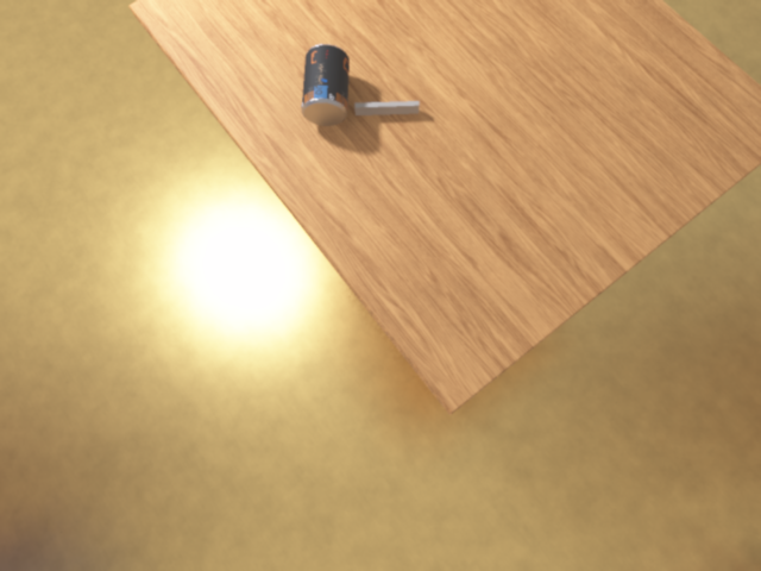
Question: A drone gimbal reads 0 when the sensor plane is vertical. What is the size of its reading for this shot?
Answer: 73 deg

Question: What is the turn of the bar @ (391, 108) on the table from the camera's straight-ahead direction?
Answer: 87 deg

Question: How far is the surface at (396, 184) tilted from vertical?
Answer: 90 deg

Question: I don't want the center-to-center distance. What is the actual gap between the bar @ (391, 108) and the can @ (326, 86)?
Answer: 12 millimetres

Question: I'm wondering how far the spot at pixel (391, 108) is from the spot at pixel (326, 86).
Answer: 118 millimetres

